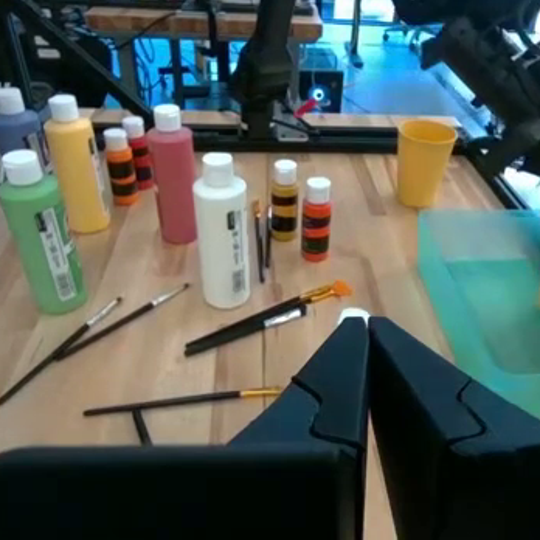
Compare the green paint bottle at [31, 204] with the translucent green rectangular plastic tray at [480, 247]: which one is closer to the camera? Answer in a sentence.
Comparing the green paint bottle at [31, 204] with the translucent green rectangular plastic tray at [480, 247], the nearer to the camera is the green paint bottle.
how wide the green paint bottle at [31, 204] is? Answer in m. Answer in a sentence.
The green paint bottle at [31, 204] is approximately 0.05 meters in width.
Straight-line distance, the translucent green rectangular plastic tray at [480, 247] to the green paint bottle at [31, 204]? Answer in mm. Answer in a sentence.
Measured in 3D, the distance from the translucent green rectangular plastic tray at [480, 247] to the green paint bottle at [31, 204] is 482 millimeters.
